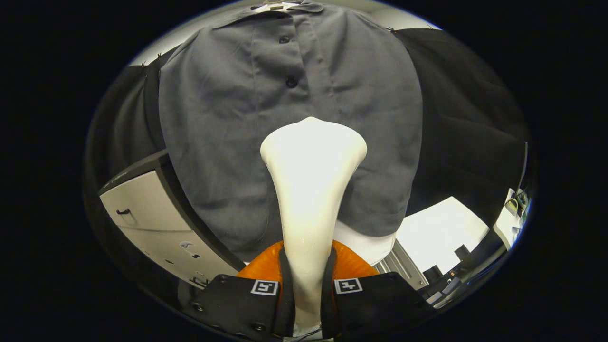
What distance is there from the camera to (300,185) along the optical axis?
116 millimetres

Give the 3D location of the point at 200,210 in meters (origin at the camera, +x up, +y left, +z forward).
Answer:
(-0.063, 0.159, 0.176)

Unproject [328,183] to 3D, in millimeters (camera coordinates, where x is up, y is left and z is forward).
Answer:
(-9, -16, 116)

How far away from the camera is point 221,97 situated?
17.1 centimetres

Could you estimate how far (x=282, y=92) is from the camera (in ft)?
0.602

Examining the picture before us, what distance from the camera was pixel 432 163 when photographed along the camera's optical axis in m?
0.814

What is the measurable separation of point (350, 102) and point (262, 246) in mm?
282

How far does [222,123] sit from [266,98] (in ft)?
0.251

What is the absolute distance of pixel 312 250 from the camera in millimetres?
98

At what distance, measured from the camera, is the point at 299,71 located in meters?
0.170

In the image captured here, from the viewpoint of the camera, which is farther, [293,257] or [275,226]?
[275,226]

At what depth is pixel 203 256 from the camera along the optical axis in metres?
0.233

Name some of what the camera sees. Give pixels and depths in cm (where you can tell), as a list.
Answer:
- white garment steamer (311, 190): 11.3 cm
- bright white table (441, 233)
- button-up shirt (223, 142): 18.5 cm
- black cloth wall (466, 118)
- pale cabinet (152, 213)

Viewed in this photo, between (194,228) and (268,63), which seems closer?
(268,63)

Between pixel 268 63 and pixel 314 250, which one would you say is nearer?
pixel 314 250

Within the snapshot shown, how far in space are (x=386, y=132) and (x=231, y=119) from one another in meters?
0.231

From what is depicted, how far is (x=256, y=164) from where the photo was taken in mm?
196

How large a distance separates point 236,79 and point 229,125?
0.085 meters
